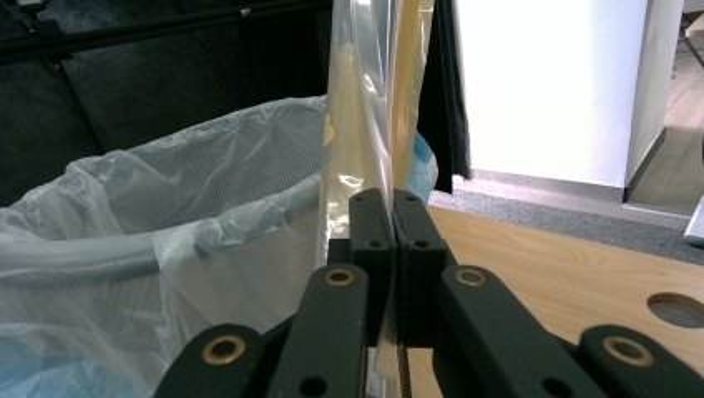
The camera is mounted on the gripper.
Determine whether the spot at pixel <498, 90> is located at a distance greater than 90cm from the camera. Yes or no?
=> yes
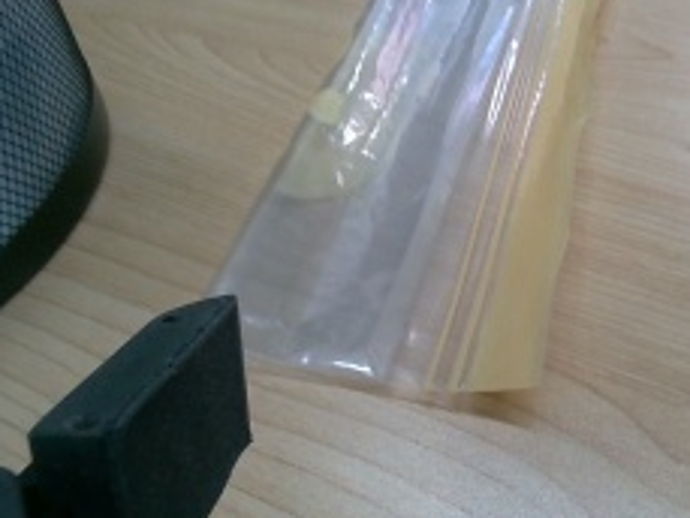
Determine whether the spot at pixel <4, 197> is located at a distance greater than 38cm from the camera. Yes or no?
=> no
